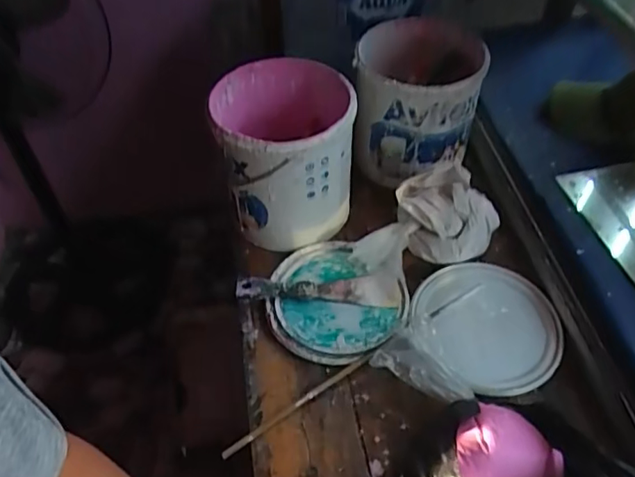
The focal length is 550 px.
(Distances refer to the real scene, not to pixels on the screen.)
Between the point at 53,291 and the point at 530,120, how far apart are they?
1.43 meters

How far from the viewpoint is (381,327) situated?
0.67 m

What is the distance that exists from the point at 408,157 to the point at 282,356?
356 mm

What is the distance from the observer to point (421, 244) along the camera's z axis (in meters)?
0.76

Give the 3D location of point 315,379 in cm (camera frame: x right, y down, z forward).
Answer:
(-0.3, 16.5, 64.1)

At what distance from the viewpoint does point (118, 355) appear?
152.5 centimetres

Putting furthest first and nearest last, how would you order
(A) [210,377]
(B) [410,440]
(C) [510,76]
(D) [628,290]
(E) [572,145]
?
(A) [210,377] > (C) [510,76] > (E) [572,145] > (D) [628,290] > (B) [410,440]

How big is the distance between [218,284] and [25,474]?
1.37 m

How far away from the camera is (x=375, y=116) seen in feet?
2.60

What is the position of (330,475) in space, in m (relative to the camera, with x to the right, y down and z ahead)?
(0.013, 0.248, 0.571)

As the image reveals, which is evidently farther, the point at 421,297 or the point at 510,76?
the point at 510,76

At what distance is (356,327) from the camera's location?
66.3 centimetres

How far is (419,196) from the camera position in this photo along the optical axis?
741mm

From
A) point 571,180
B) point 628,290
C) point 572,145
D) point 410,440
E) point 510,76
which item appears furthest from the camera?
point 510,76

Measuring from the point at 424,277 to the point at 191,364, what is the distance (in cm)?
85.8

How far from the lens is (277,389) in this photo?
2.070 feet

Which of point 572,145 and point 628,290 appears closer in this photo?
point 628,290

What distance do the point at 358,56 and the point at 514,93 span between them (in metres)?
0.30

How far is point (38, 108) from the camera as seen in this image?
1138 millimetres

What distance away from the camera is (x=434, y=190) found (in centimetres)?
73.2

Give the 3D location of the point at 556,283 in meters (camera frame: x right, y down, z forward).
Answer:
(0.303, 0.057, 0.691)

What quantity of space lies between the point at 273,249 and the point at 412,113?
0.27 meters
